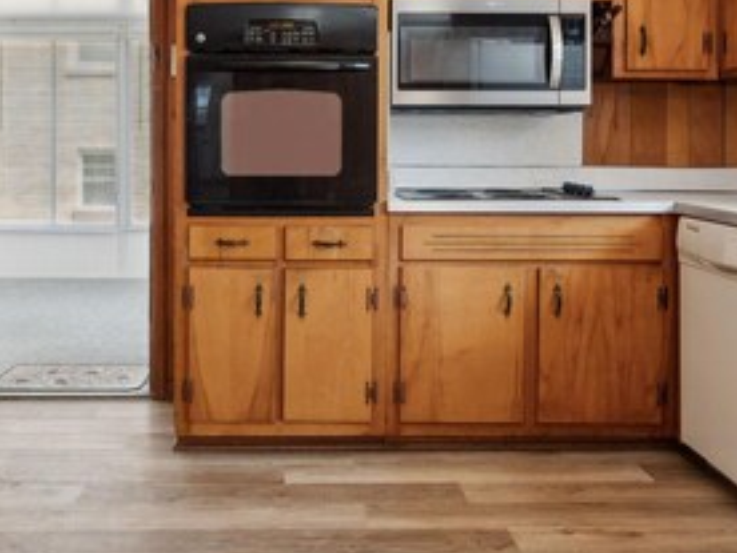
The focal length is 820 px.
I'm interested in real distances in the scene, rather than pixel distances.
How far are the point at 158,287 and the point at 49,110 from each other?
13.3ft

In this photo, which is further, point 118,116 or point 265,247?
point 118,116

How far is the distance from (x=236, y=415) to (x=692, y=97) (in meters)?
2.25

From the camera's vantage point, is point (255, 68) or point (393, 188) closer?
point (255, 68)

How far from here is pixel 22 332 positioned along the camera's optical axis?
4.74 m

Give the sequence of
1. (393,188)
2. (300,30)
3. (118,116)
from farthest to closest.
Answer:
(118,116), (393,188), (300,30)

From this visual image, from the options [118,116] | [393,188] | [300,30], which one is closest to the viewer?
[300,30]

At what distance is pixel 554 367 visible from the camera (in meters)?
3.03

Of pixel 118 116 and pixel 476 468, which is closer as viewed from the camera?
pixel 476 468

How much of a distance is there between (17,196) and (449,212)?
5.21 m

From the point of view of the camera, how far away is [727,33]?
3.14m

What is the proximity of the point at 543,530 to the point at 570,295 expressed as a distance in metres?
0.84

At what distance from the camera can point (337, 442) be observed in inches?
120

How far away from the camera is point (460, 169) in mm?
3446

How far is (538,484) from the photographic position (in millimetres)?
2811

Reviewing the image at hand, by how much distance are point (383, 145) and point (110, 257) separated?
4.57 m

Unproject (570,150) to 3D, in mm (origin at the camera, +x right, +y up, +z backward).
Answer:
(831, 536, -3468)

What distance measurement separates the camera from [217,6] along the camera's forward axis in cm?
273

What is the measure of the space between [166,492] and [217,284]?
27.4 inches

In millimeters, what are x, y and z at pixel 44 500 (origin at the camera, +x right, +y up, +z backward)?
(-1007, -682, -2562)

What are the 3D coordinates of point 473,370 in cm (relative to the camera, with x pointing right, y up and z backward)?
(36, -31, -302)

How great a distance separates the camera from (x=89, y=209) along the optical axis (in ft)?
22.7

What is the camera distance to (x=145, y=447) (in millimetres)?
2995
